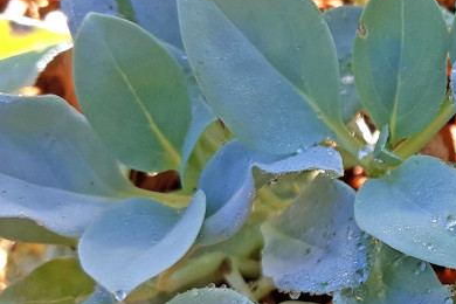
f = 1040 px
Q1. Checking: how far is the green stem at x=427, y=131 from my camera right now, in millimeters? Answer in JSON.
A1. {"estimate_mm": 263}

